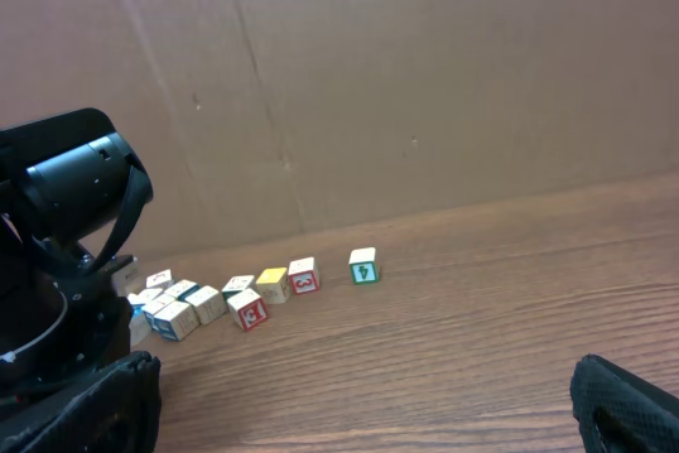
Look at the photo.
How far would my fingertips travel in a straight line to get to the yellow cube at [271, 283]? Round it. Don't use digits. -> Forty centimetres.
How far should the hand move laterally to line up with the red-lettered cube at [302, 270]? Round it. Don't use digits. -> Nine centimetres left.
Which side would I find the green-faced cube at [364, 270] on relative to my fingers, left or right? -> Left.
